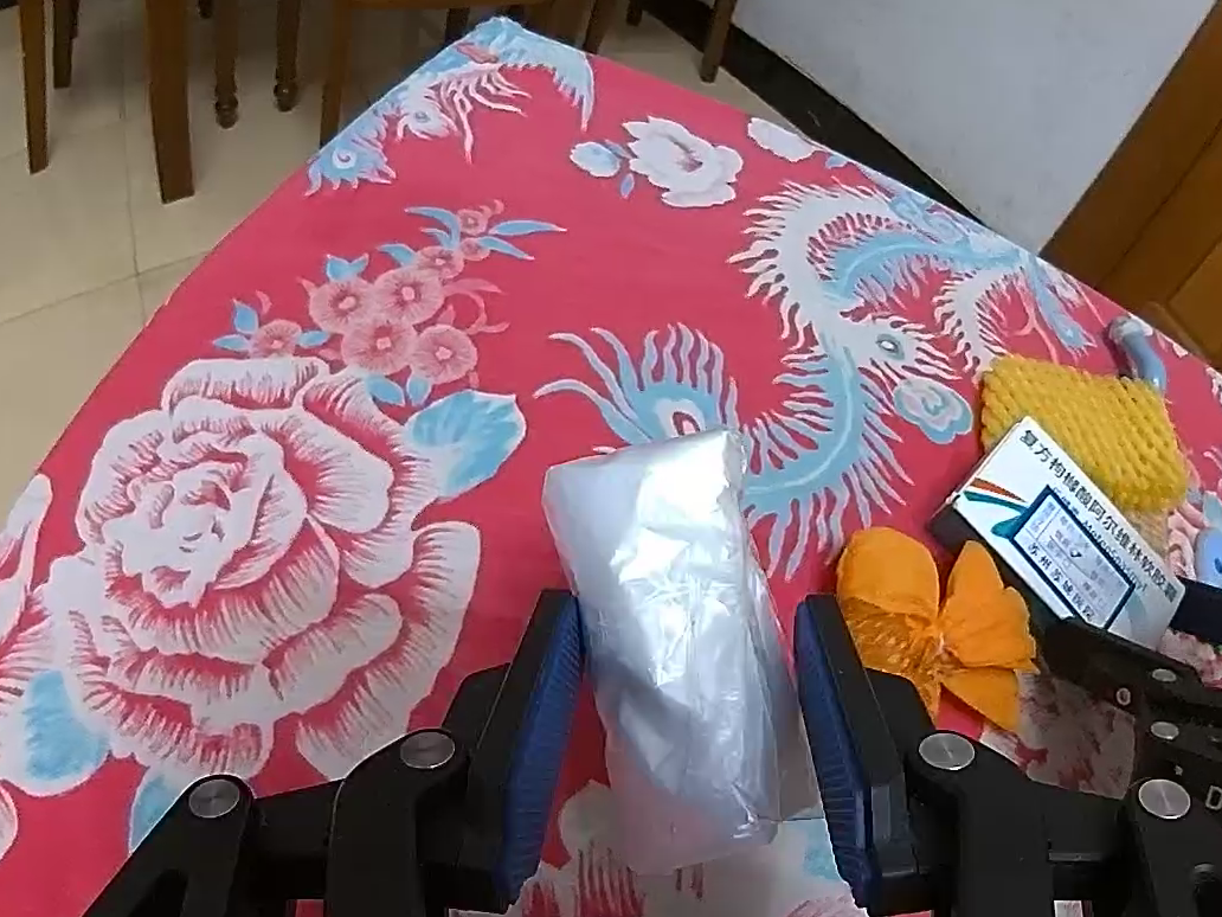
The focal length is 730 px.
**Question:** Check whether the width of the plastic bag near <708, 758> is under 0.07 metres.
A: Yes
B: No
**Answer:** A

